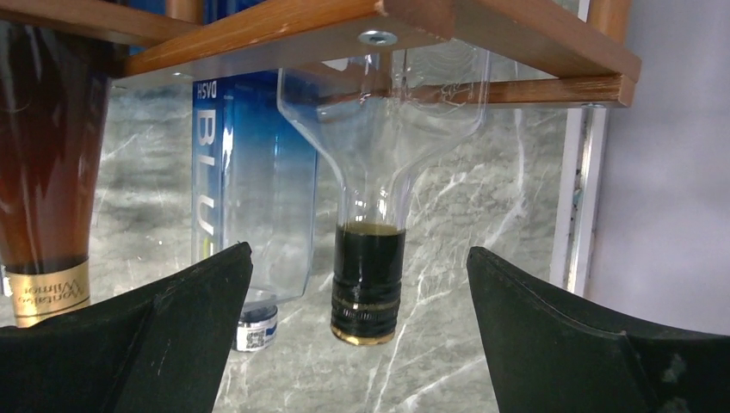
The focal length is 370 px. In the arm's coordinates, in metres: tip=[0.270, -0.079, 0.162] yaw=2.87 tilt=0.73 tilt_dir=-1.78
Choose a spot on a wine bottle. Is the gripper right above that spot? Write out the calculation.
Wine bottle: pixel (54, 62)
Spot straight below the gripper: (357, 251)
Offset right in the image ≈ -0.121 m
Offset up in the image ≈ 0.074 m
Image right, in the arm's axes = (cos(yaw), sin(yaw)) = (cos(2.87), sin(2.87)) = (-0.963, 0.268)
Image up, in the arm's axes = (-sin(yaw), cos(yaw)) = (-0.268, -0.963)
Move = offset right × image right + offset up × image up = -0.121 × (-0.963, 0.268) + 0.074 × (-0.268, -0.963) = (0.097, -0.104) m
Target = tip + move = (0.270, -0.079) + (0.097, -0.104) = (0.367, -0.183) m
Length of the move = √(0.097² + (-0.104)²) = 0.142 m
Lined up (within 0.02 m)? 0.142 ≥ 0.02, so no
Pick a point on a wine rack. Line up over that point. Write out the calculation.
Wine rack: pixel (287, 33)
Spot straight below the gripper: (357, 251)
Offset right in the image ≈ -0.007 m
Offset up in the image ≈ 0.063 m
Image right, in the arm's axes = (cos(yaw), sin(yaw)) = (cos(2.87), sin(2.87)) = (-0.963, 0.268)
Image up, in the arm's axes = (-sin(yaw), cos(yaw)) = (-0.268, -0.963)
Move = offset right × image right + offset up × image up = -0.007 × (-0.963, 0.268) + 0.063 × (-0.268, -0.963) = (-0.010, -0.063) m
Target = tip + move = (0.270, -0.079) + (-0.010, -0.063) = (0.260, -0.142) m
Length of the move = √((-0.010)² + (-0.063)²) = 0.064 m
Lined up already (within 0.02 m)? 0.064 ≥ 0.02, so no
